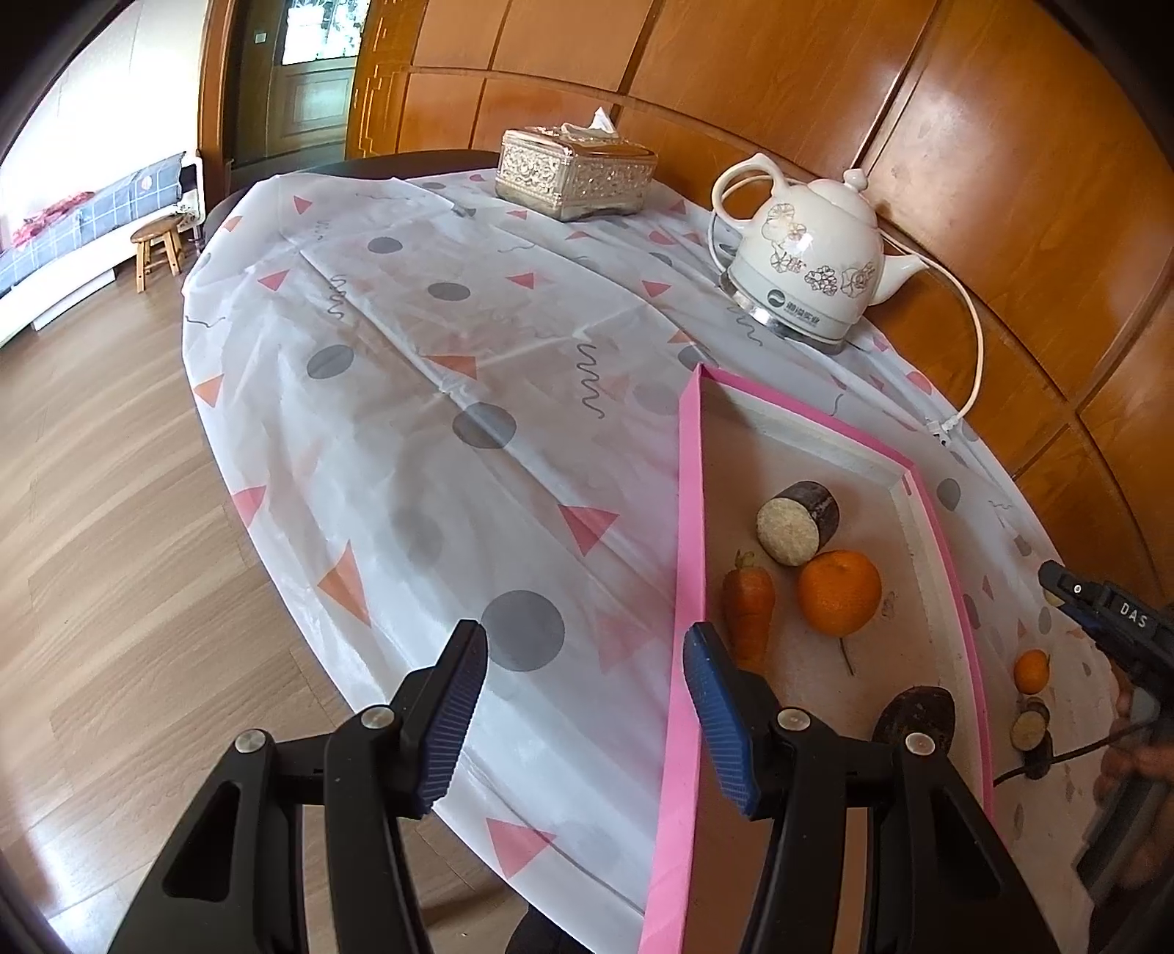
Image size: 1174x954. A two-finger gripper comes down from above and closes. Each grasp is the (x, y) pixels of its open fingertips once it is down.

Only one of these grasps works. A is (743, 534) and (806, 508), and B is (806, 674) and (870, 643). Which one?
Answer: A

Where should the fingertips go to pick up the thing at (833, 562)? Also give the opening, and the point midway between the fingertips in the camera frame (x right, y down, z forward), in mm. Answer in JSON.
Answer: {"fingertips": [[762, 497], [839, 655]], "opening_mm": 89, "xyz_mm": [105, 30, 198]}

